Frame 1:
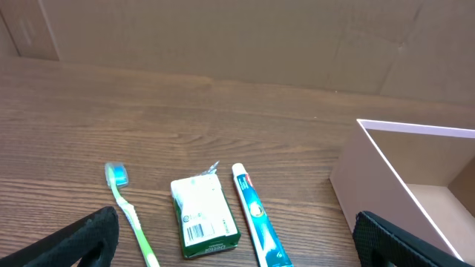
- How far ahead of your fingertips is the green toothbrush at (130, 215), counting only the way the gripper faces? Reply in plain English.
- 12.4cm more.
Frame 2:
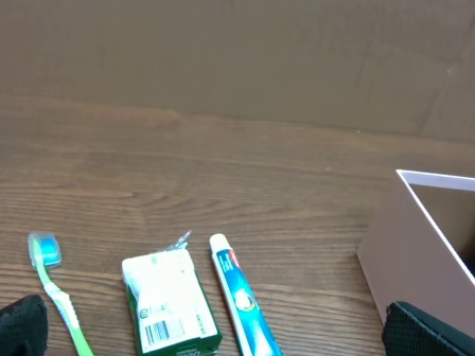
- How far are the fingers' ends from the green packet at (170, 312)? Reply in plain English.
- Estimated at 15.9cm.
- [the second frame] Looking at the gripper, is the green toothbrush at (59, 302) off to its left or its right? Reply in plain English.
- From what I can see, left.
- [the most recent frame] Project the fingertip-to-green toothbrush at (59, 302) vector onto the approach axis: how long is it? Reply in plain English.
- 12.8cm more.
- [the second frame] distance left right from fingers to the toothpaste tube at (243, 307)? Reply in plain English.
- Something like 2.0cm right.
